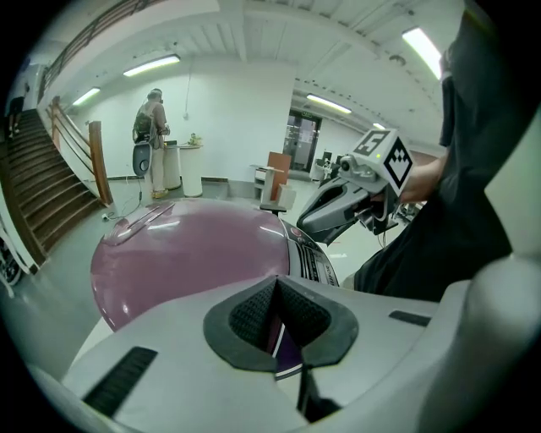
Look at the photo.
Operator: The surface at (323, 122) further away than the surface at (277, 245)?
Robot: Yes
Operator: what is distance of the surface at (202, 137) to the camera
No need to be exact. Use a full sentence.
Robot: Along the camera's viewing axis, the surface at (202, 137) is 2.0 meters out.
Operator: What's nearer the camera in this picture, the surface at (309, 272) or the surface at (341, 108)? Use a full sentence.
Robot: Depth-wise, of the surface at (309, 272) and the surface at (341, 108), the nearer is the surface at (309, 272).
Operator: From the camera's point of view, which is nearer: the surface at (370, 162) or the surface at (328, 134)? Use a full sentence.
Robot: In the depth comparison of the surface at (370, 162) and the surface at (328, 134), the closer one is the surface at (370, 162).
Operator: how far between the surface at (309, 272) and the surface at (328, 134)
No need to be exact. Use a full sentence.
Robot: The surface at (309, 272) and the surface at (328, 134) sit about 5.8 meters from each other.
